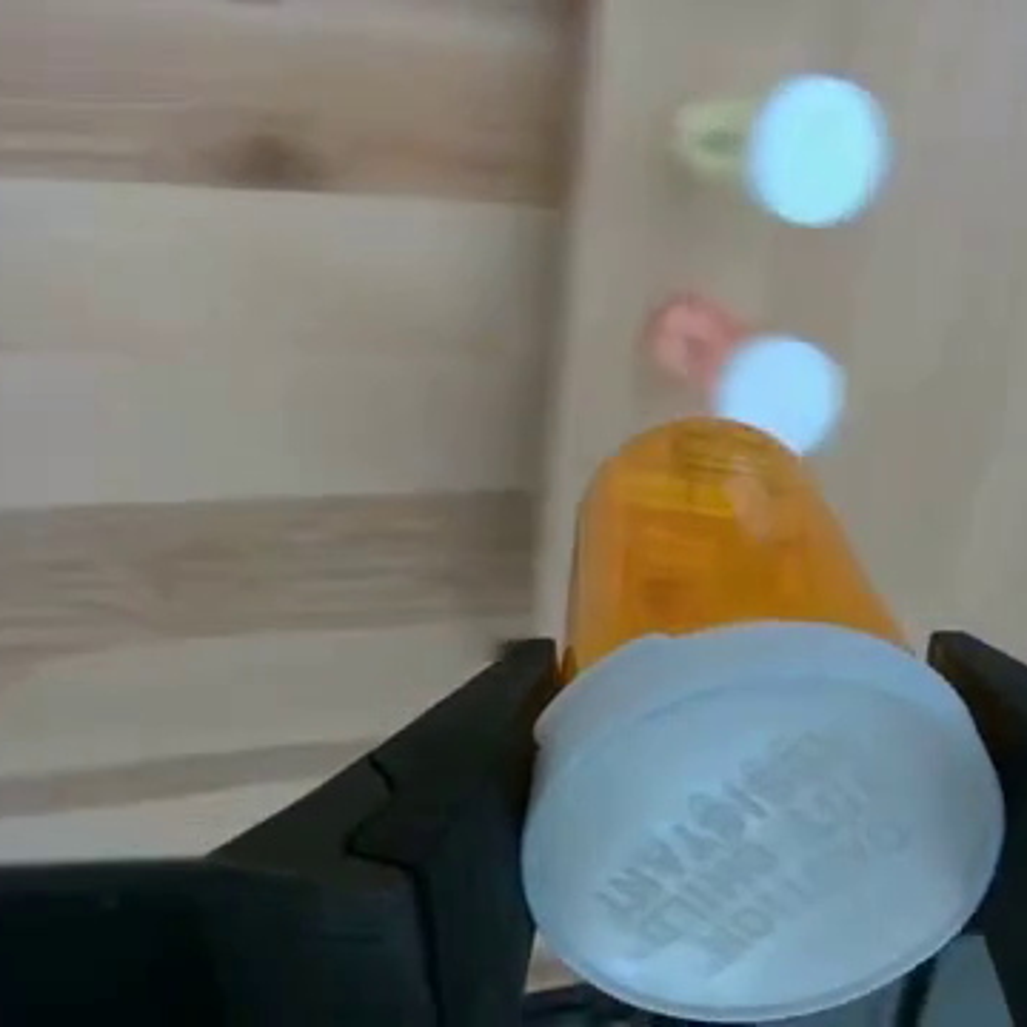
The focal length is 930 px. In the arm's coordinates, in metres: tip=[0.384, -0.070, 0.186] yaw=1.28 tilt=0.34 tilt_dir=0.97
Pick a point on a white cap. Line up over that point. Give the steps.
White cap: at (765, 837)
Going straight down, the gripper lands at: (736, 683)
Error right in the image: about -0.010 m, after correcting for the viewing angle (in raw pixels, the point is right of the landing spot)
Error up in the image: about 0.004 m
Image right, in the arm's axes = (cos(yaw), sin(yaw)) = (cos(1.28), sin(1.28)) = (0.287, 0.958)
Image up, in the arm's axes = (-sin(yaw), cos(yaw)) = (-0.958, 0.287)
Move = error right * image right + error up * image up = -0.010 * (0.287, 0.958) + 0.004 * (-0.958, 0.287) = (-0.007, -0.008) m
New position = tip + move = (0.384, -0.070) + (-0.007, -0.008) = (0.377, -0.078) m
Distance to move = sqrt((-0.007)^2 + (-0.008)^2) = 0.011 m
Lined up before moving (within 0.02 m)? 0.011 < 0.02, so yes
